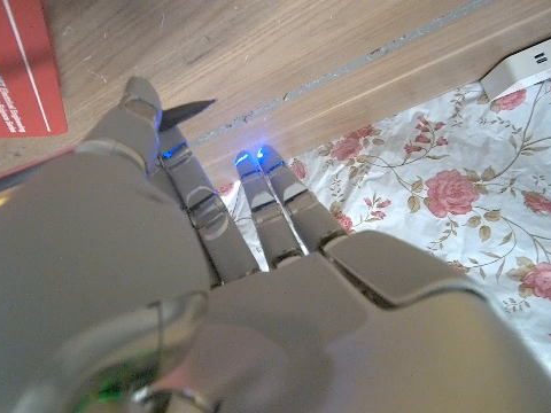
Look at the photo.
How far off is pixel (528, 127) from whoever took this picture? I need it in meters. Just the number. 0.525
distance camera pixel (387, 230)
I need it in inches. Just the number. 20.7
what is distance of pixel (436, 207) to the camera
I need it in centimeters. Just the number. 50.7
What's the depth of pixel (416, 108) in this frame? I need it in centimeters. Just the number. 56.6
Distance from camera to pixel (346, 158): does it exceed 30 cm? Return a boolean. True
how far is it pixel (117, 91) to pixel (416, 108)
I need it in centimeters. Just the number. 55.1
